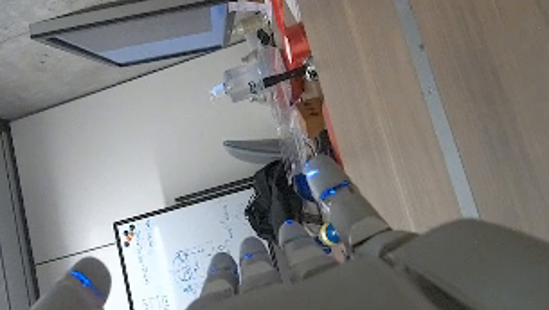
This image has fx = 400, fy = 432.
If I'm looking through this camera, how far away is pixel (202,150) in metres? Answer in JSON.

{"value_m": 2.33}

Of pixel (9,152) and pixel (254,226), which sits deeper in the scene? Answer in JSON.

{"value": "pixel (9,152)"}

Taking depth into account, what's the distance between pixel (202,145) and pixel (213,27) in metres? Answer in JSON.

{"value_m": 1.44}

